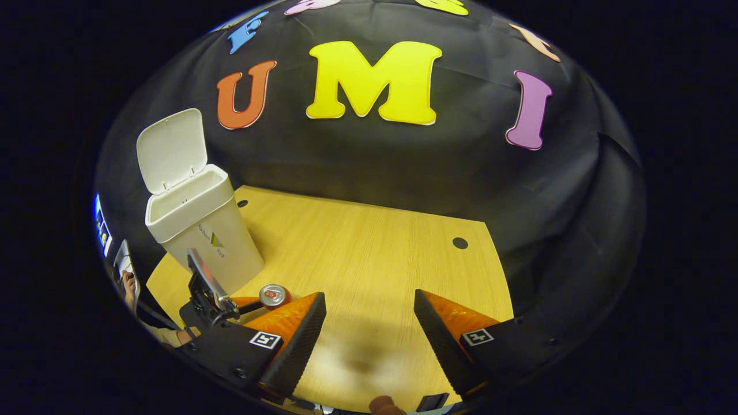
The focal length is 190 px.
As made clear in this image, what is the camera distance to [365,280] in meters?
0.414

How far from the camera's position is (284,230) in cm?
52.5

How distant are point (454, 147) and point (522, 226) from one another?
472 mm

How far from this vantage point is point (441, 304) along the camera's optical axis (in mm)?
114

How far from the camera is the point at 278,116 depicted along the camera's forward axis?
18.11 inches

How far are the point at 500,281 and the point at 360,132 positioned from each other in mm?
623

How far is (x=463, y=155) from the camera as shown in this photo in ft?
1.463

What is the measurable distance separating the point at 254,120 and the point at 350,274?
2.129ft

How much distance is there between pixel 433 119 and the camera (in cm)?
40.3

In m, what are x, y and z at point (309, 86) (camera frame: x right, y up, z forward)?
(-0.174, 0.419, 0.394)

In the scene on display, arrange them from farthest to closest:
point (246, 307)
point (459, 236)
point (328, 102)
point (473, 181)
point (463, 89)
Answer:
1. point (459, 236)
2. point (473, 181)
3. point (328, 102)
4. point (463, 89)
5. point (246, 307)

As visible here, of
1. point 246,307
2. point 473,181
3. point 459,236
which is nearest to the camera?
point 246,307

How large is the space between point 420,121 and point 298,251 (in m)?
0.515

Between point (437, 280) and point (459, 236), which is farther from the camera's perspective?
point (459, 236)

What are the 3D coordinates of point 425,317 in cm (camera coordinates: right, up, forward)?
(4.2, -9.0, 11.3)

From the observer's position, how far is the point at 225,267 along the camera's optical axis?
0.292 meters

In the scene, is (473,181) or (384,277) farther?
(473,181)

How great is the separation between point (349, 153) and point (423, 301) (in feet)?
1.598

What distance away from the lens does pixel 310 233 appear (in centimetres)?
52.8

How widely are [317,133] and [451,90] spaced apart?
40.5 cm

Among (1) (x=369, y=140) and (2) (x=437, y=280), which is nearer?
(2) (x=437, y=280)

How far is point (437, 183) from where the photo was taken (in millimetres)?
528

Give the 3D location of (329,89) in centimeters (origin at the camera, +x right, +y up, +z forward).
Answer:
(-11.1, 38.8, 39.1)
